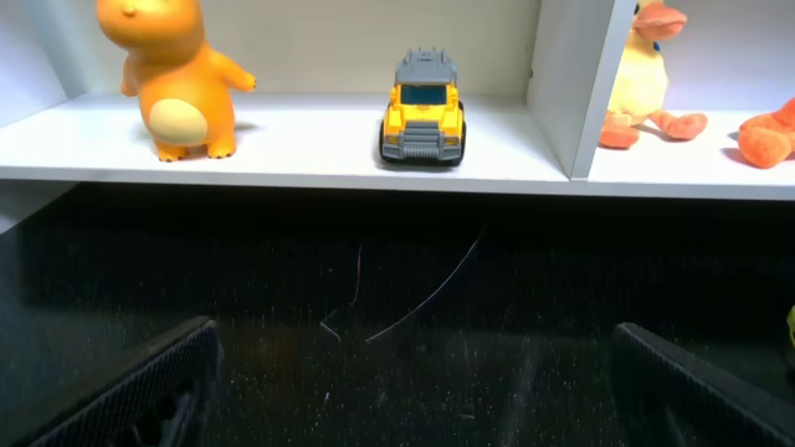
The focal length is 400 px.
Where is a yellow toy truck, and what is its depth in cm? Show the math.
Position in the image: (424, 126)
Opposite edges: (389, 103), (462, 109)
Span in pixels = √((462 - 389)² + (109 - 103)²) = 73 px
Physical span ≈ 5.3 cm
Distance from the camera = focal length · physical span / span in pixels = 400 · 5.3 / 73 = 29.0 cm
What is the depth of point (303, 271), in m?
0.349
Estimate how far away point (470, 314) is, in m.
0.307
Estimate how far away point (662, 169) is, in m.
0.305
